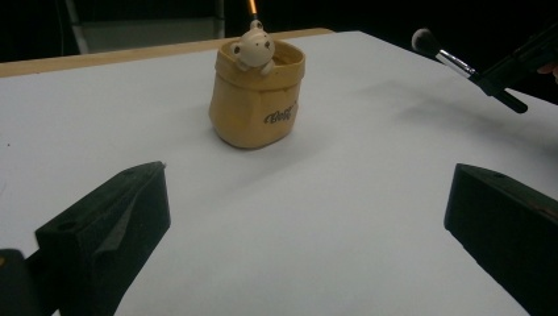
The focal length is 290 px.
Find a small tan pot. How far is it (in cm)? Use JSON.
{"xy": [254, 99], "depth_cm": 23.0}
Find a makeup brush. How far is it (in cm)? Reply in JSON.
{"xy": [425, 42], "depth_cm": 33.5}
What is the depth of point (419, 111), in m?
0.37
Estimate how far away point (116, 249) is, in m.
0.06
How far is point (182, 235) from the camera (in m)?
0.18
